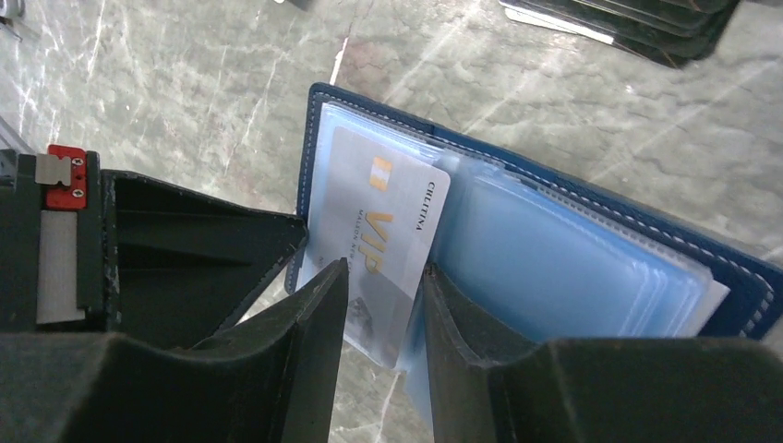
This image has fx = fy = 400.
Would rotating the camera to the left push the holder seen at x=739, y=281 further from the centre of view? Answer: Yes
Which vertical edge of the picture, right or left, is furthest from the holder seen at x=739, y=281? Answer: Left
